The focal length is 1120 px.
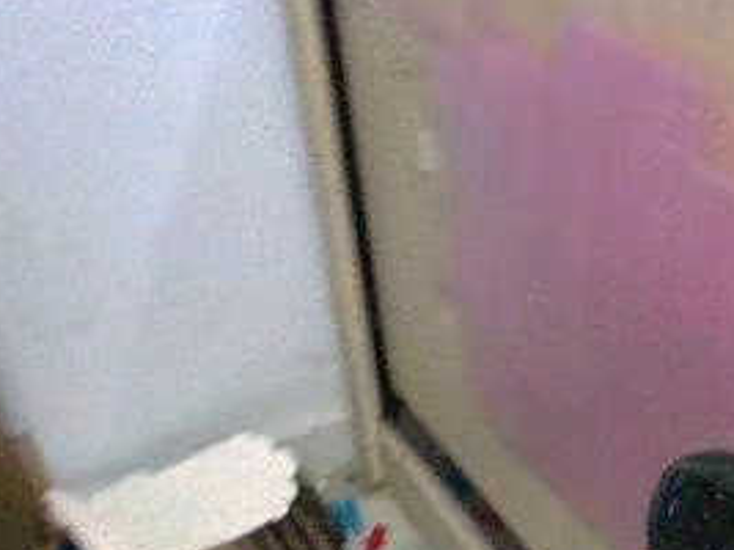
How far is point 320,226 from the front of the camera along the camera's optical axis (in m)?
1.080

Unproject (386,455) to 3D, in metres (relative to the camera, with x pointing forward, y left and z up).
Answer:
(1.106, -0.018, -0.179)

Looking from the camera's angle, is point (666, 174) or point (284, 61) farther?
point (284, 61)

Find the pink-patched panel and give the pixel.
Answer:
(683, 303)

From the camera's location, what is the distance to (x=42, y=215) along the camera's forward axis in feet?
3.234

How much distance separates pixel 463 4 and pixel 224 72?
1.082ft

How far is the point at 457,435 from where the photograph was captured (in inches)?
37.09

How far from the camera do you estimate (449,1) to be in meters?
0.752

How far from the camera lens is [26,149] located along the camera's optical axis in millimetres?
956

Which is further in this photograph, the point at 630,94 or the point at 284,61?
the point at 284,61

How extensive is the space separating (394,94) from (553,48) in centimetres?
24.1

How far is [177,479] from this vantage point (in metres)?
1.074

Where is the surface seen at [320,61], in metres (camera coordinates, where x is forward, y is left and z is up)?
(0.965, 0.041, 0.176)

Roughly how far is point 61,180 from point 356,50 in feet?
0.921

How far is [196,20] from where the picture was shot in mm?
978

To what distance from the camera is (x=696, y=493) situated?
9.5 centimetres

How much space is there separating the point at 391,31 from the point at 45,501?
22.13 inches
